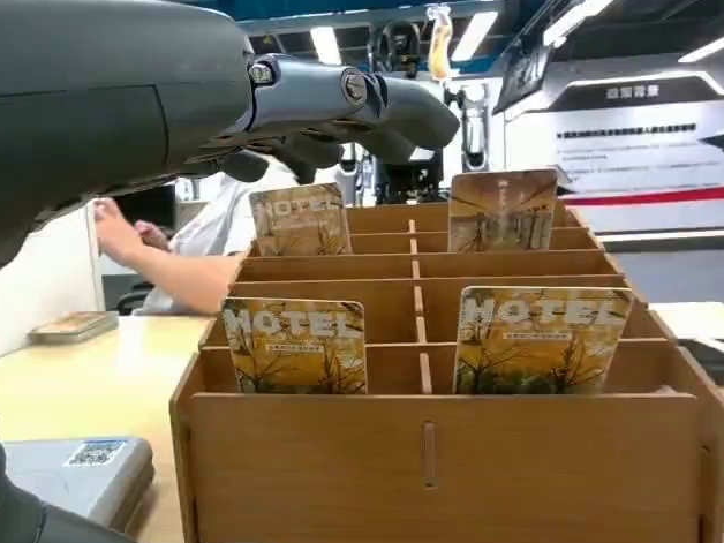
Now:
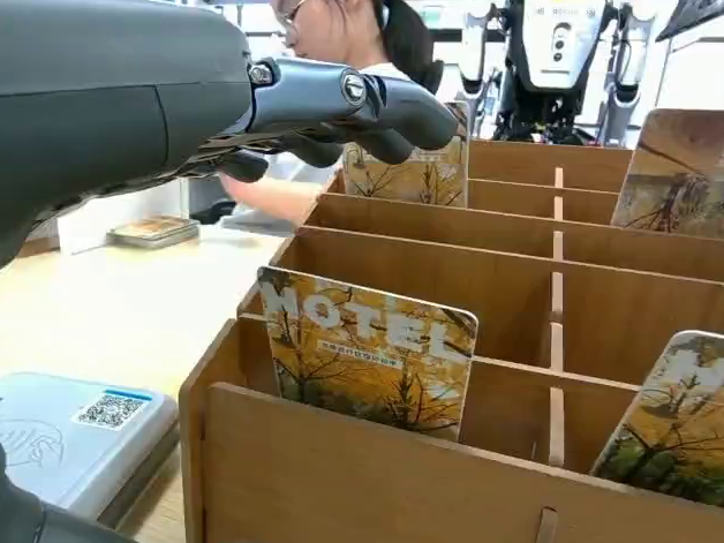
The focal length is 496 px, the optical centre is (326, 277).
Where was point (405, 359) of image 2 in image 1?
[324, 343]
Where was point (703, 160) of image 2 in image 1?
[491, 203]
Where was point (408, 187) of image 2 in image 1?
[308, 245]
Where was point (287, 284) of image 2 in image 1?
[242, 307]
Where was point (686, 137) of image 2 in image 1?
[478, 190]
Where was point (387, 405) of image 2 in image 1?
[318, 383]
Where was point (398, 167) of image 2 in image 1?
[298, 232]
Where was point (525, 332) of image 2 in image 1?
[401, 329]
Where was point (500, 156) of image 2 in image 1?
[370, 217]
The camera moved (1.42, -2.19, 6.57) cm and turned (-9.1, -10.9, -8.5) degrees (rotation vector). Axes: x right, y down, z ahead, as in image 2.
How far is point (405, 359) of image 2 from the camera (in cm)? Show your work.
In image 1: (324, 343)
Lens distortion: small
With the camera's turn undone = (324, 343) rotated by (9.1, 10.9, 8.5) degrees = (415, 270)
Shift in y = 270 − 359 = -89 px
Pixels from centre = 270 − 277 = -7 px
Depth = (focal length × move down − pixels from centre × move ahead) / shift = (496 × (-2.19) − (-7) × 6.57) / (-89) = (-1086.24 − (-45.99)) / (-89) = -1040.25 / (-89) = 11.7 cm
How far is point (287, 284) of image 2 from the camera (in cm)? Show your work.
In image 1: (242, 307)
Lens distortion: small
With the camera's turn undone = (242, 307) rotated by (9.1, 10.9, 8.5) degrees = (339, 223)
Shift in y = 223 − 284 = -61 px
Pixels from centre = 223 − 277 = -54 px
Depth = (focal length × move down − pixels from centre × move ahead) / shift = (496 × (-2.19) − (-54) × 6.57) / (-61) = (-1086.24 − (-354.78)) / (-61) = -731.46 / (-61) = 12.0 cm
